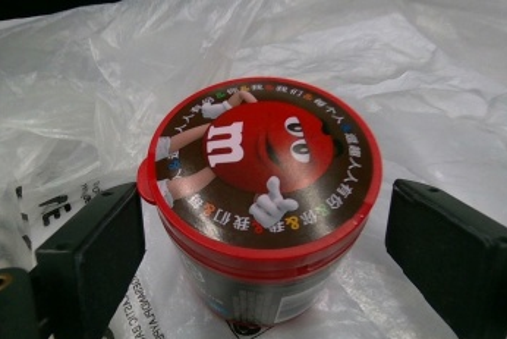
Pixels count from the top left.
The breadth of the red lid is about 6.1 cm.
